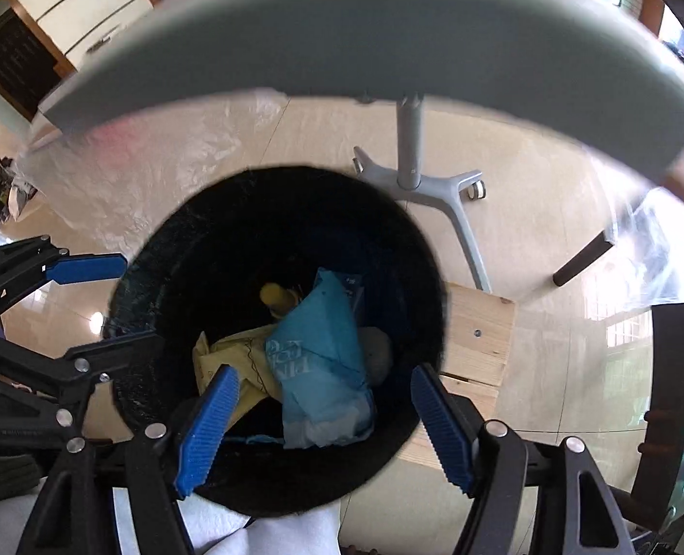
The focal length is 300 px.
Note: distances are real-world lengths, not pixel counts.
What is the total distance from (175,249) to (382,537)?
948 millimetres

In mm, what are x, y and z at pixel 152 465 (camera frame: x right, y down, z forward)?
(-47, 46, 52)

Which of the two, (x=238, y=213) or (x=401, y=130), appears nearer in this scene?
(x=238, y=213)

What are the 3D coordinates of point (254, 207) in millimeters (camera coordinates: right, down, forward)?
(-73, -60, 241)

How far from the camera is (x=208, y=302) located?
26.4 centimetres

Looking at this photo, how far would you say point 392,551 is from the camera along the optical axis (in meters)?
0.617

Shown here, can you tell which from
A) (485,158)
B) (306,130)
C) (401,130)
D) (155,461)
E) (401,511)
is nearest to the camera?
(155,461)

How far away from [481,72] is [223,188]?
208 millimetres

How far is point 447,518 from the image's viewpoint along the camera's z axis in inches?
25.13

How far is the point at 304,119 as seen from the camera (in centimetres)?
112.8

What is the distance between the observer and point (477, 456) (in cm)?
6.5

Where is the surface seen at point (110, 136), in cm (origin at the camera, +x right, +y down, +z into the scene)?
(-31.9, -20.7, 29.2)

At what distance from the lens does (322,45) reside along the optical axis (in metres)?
0.069

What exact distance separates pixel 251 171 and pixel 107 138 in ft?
0.945

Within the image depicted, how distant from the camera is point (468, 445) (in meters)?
0.067

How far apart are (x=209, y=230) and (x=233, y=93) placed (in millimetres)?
163

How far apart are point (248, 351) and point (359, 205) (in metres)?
0.147

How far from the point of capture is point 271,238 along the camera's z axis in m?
0.269

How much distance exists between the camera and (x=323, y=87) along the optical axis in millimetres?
86

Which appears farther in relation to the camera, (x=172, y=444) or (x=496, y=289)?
(x=496, y=289)

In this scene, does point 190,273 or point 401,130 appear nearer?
point 190,273

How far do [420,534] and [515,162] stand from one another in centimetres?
130.4

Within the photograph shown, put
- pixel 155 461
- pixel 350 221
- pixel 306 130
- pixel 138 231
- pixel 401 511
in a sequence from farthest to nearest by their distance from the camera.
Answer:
pixel 306 130 > pixel 401 511 > pixel 138 231 > pixel 350 221 > pixel 155 461
